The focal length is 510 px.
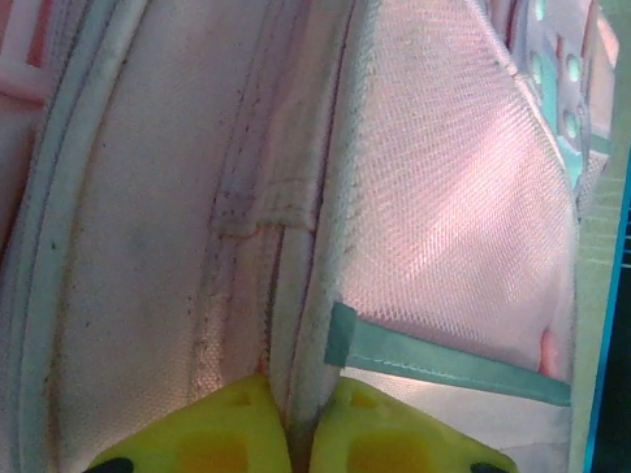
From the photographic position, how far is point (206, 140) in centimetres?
10.9

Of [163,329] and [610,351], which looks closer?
[163,329]

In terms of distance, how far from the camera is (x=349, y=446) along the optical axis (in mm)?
69

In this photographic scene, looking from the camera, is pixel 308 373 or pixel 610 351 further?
pixel 610 351

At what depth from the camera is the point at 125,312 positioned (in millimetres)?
102

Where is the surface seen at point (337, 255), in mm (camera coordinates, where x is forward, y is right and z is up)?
(86, 4, -3)

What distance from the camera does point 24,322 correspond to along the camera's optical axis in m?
0.089

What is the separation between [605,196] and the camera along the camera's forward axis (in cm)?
57.1

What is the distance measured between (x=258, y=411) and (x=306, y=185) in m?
0.037

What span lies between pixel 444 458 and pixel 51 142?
0.273 feet

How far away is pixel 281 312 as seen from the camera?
8.5 cm

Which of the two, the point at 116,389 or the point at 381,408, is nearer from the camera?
the point at 381,408

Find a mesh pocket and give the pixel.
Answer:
(449,208)

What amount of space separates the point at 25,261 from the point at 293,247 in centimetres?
4.9

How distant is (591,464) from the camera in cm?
67.0

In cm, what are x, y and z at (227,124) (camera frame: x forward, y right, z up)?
(11.2, -2.0, 2.5)

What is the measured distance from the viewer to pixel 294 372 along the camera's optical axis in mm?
81

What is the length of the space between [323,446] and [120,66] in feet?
0.256
